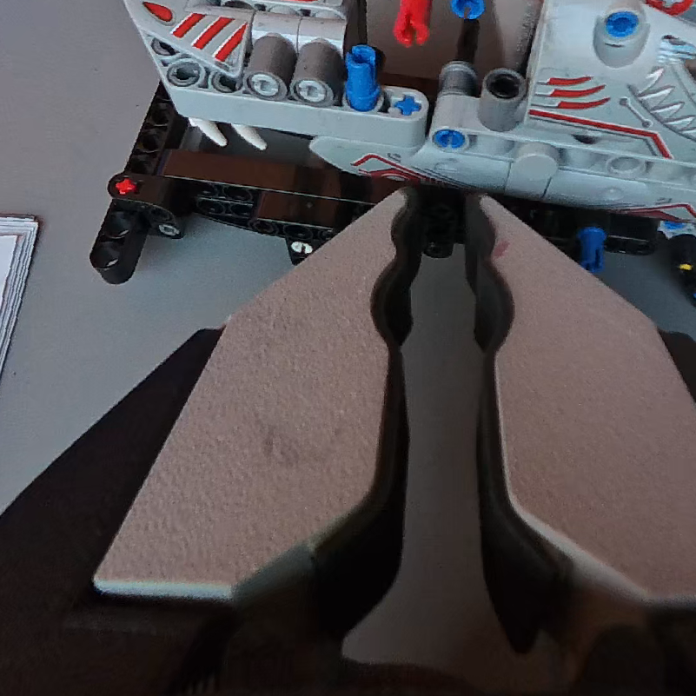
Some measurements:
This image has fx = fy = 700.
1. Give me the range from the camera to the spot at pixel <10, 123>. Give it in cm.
19.3 centimeters
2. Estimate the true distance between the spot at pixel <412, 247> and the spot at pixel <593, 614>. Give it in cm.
6.9 centimeters
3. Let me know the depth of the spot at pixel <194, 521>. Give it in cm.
7.6 centimeters
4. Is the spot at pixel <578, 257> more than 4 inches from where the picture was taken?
Yes
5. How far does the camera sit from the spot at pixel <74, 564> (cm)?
7.4 centimeters
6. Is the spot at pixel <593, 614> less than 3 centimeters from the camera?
No
